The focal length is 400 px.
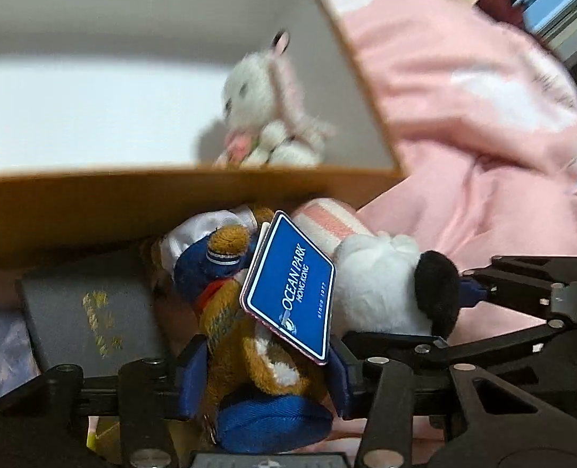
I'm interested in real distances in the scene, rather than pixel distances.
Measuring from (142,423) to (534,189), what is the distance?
0.357 meters

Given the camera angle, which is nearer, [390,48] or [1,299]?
[1,299]

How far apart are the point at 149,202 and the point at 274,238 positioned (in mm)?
66

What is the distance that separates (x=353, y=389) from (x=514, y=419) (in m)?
0.048

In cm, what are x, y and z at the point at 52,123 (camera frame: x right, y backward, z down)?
(-17.3, -24.9, -8.4)

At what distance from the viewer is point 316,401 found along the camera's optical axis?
131 mm

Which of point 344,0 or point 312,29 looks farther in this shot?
point 344,0

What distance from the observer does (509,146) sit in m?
0.322

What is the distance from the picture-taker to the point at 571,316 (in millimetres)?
143

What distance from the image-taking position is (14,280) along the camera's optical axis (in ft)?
0.639

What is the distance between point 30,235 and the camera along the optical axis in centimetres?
16.4

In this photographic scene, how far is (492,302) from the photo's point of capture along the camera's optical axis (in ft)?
0.702

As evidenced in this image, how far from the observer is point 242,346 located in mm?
130

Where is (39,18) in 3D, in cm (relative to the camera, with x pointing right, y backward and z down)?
(-20.3, -24.6, -18.3)

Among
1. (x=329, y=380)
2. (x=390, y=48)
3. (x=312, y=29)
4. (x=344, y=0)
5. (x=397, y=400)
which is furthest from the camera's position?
(x=344, y=0)

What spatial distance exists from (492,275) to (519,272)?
0.020m

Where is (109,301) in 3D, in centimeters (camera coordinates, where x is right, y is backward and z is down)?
(-9.7, -19.8, 3.6)

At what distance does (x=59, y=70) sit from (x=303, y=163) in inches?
8.45

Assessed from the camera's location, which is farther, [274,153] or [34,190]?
[274,153]

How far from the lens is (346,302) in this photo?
0.187m

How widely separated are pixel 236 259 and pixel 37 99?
22.5cm

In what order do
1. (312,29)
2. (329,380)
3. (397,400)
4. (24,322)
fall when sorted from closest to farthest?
(397,400), (329,380), (24,322), (312,29)

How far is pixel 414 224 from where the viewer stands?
299 mm
